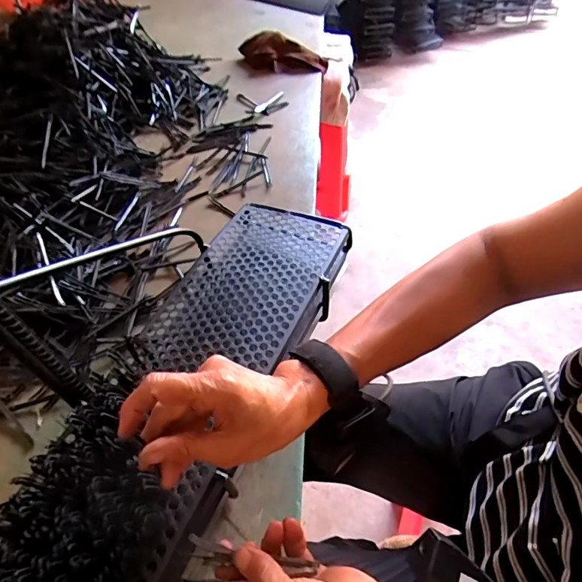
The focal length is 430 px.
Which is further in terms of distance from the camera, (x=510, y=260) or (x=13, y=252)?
(x=13, y=252)

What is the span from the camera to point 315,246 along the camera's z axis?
49.7cm

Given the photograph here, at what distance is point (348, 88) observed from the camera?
1117 millimetres

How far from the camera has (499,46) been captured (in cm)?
204.2

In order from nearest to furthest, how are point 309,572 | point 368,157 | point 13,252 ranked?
point 309,572
point 13,252
point 368,157

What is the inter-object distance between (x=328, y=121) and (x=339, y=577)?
1.051 metres

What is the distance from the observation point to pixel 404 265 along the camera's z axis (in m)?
1.345

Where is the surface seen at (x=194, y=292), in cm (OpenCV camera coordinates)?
(-10.5, 0.1, 46.6)

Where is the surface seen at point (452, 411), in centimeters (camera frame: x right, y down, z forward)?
(18.4, 13.7, 49.0)

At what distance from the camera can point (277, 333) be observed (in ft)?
1.399

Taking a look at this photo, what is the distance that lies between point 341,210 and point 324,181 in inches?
5.22

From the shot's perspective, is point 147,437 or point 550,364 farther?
point 550,364

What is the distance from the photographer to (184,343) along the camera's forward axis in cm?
42.2

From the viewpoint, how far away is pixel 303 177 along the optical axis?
2.260 ft

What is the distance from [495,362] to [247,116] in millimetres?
836

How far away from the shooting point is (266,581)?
28.0cm

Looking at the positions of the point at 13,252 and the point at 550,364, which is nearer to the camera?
the point at 13,252

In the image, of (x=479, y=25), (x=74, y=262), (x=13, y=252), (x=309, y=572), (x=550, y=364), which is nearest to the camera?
(x=309, y=572)

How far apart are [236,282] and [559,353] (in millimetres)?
1006

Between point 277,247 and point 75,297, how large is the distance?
0.258m

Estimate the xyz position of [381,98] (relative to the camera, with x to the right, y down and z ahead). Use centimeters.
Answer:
(37.0, -78.7, 175.5)

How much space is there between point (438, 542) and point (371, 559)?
225 mm

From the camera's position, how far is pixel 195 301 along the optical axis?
46.0cm
